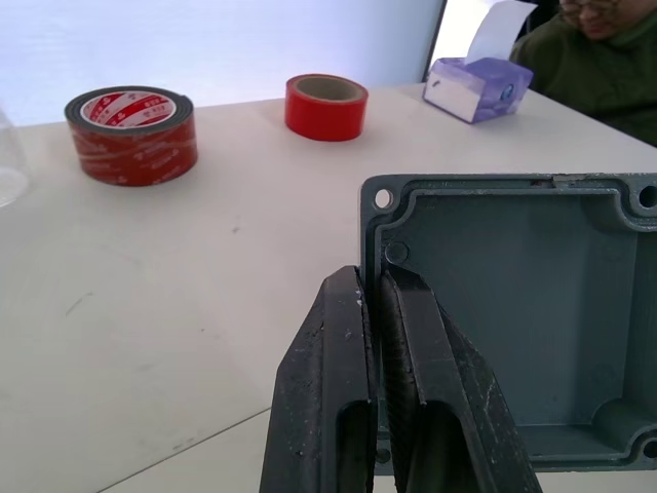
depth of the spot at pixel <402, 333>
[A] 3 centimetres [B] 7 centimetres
B
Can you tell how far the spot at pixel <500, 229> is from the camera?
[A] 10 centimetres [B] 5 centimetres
A
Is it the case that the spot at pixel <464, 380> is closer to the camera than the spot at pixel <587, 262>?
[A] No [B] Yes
B
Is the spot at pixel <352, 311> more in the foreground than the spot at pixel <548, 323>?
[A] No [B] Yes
B
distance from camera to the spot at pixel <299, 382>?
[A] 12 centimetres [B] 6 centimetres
B
